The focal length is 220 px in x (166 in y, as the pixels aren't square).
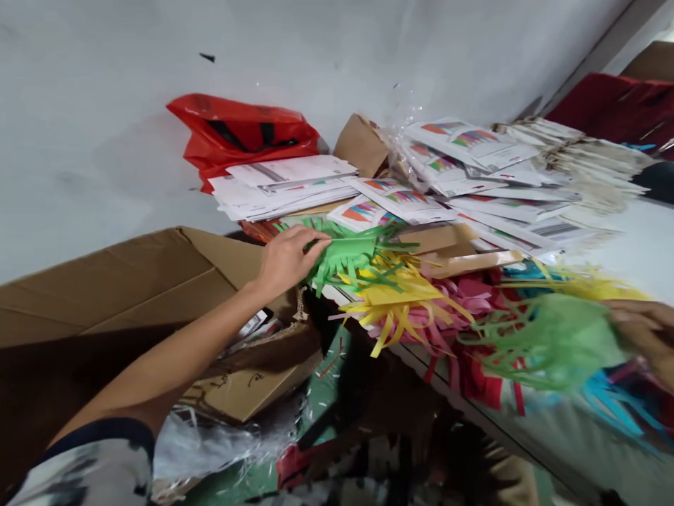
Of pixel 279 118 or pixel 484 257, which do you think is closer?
pixel 484 257

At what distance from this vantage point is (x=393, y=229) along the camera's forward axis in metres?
0.474

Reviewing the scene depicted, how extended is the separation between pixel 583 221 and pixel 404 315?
1.738 feet

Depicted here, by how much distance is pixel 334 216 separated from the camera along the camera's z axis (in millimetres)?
533

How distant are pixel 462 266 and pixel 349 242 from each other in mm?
199

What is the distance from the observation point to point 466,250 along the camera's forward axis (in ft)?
1.560

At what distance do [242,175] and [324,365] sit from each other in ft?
3.509

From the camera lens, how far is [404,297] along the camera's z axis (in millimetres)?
340

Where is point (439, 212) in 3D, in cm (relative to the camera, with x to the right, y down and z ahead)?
(23.0, -11.9, 48.2)

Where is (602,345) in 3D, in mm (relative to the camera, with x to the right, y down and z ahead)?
(297, 136, 228)

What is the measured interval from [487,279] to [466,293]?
0.084m

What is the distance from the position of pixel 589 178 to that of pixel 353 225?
714 mm

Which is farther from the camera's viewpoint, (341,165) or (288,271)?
(341,165)

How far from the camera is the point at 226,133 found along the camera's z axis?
49.7 cm

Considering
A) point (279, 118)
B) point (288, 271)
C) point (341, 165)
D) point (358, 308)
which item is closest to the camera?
point (288, 271)

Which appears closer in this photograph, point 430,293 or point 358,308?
point 430,293

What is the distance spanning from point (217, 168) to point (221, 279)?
47.6cm

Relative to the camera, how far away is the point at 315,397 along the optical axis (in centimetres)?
95.3

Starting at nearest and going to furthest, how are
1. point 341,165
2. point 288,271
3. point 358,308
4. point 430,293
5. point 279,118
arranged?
point 288,271, point 430,293, point 358,308, point 279,118, point 341,165

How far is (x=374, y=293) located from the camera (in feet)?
1.140

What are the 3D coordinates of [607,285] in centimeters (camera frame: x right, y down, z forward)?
(43.6, 7.0, 32.8)

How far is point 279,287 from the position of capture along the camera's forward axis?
12.31 inches

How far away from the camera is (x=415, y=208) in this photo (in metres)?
0.473
